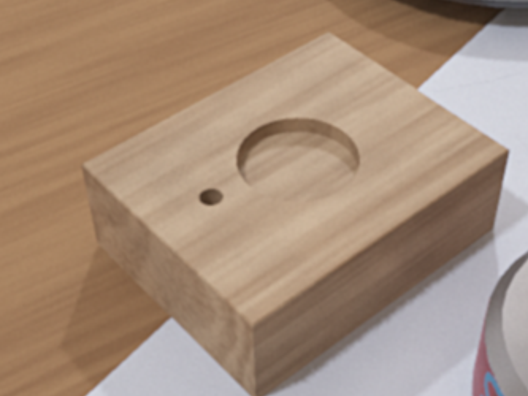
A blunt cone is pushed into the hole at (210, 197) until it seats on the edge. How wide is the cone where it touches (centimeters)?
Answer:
0.7
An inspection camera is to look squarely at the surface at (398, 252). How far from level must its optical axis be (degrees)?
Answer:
0
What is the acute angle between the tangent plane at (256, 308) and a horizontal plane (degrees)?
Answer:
1
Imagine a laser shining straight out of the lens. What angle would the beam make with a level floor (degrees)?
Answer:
45
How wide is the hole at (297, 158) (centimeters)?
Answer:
3.8
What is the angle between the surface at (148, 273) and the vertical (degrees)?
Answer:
0
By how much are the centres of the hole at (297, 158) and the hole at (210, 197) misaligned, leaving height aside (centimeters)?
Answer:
3.1
